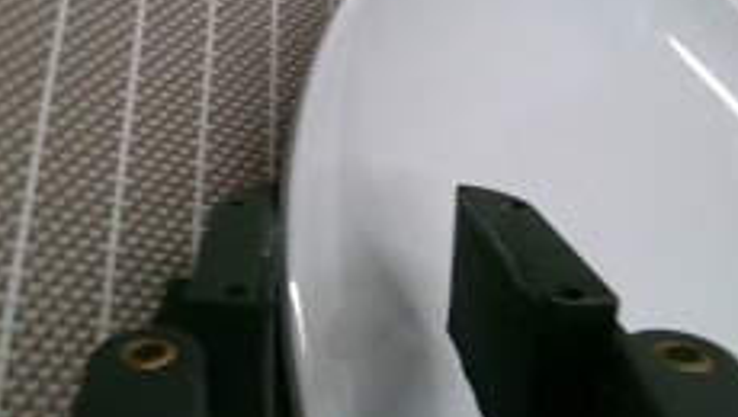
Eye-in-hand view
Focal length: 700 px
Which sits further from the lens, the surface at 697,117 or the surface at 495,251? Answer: The surface at 697,117.
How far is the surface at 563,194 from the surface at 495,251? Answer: 3.0 in.
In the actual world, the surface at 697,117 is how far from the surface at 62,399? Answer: 7.0 in.
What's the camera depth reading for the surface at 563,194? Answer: 6.1 in.
